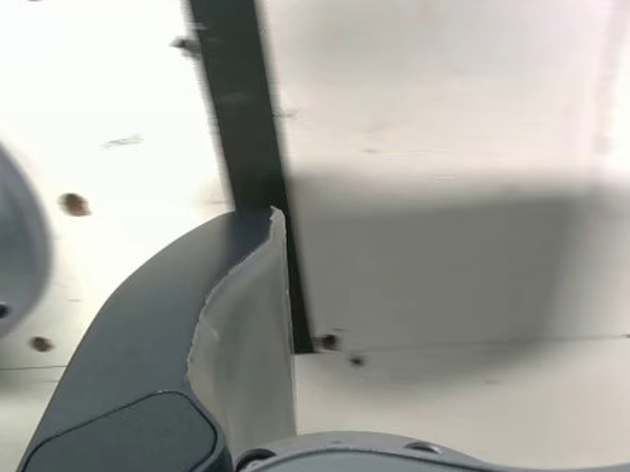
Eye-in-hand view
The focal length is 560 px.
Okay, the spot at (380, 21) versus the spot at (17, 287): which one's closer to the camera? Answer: The spot at (380, 21)
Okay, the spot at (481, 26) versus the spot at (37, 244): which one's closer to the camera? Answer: The spot at (481, 26)
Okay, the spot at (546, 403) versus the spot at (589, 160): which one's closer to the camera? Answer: The spot at (589, 160)
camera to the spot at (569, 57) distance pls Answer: Roughly 6.1 inches
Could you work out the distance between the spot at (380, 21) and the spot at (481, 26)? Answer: Roughly 1.0 inches
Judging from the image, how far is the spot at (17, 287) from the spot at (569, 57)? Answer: Roughly 7.3 inches
